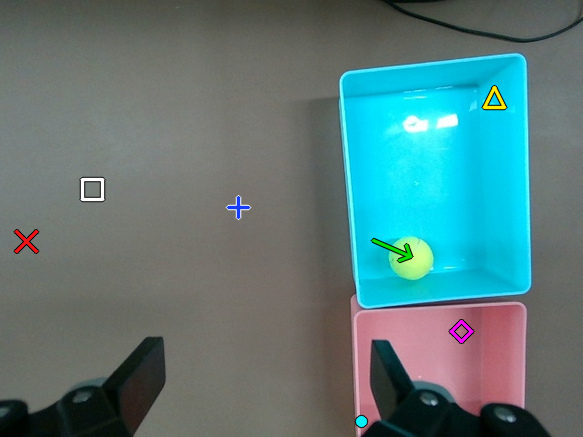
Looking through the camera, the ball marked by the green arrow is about 54.6 cm away.
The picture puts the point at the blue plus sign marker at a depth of 58.2 cm.
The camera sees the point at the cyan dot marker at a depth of 60.5 cm.
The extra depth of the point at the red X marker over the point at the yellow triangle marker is 8.1 cm.
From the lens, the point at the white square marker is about 58.5 cm away.
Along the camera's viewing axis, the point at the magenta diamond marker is 59.2 cm out.
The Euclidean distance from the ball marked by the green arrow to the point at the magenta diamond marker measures 17.3 cm.
